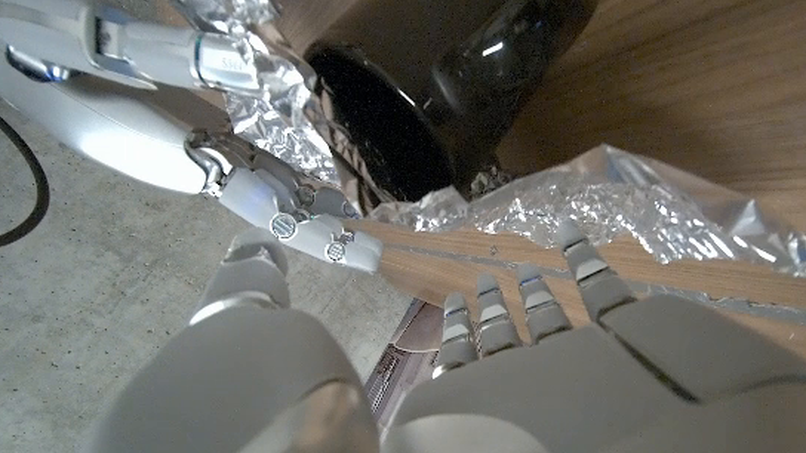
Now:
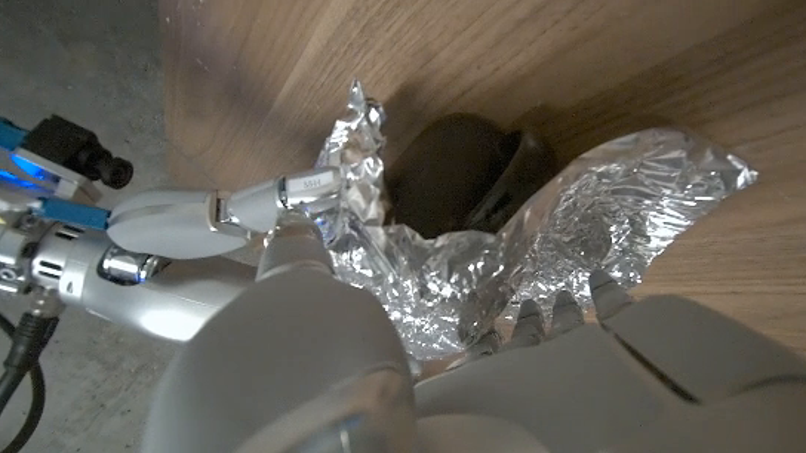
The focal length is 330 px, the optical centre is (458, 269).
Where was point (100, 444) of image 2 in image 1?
[124, 327]
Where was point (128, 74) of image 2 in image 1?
out of view
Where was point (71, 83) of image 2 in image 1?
out of view
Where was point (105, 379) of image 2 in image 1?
[123, 269]
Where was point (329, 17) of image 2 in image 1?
out of view
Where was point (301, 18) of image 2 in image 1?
out of view
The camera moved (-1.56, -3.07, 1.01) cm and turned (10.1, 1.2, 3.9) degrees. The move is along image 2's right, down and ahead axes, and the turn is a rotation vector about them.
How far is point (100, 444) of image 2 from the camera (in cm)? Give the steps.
Same point in image 1: (124, 327)
Lens distortion: small, but non-square pixels can throw off triangulation
Estimated depth ≈ 62.0 cm
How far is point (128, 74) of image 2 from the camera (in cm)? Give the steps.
Same point in image 1: out of view, so can't triangulate
Estimated depth ≈ 63.5 cm
